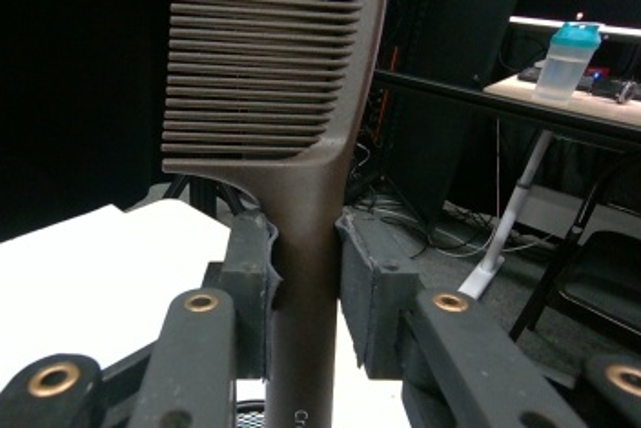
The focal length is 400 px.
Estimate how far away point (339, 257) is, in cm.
8.9
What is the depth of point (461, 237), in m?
1.71
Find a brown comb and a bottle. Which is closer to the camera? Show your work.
Brown comb: pixel (277, 90), depth ≈ 8.2 cm
Bottle: pixel (569, 59), depth ≈ 85.2 cm
Depths: 8.2 < 85.2
Closer: brown comb
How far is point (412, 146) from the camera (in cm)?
167.4
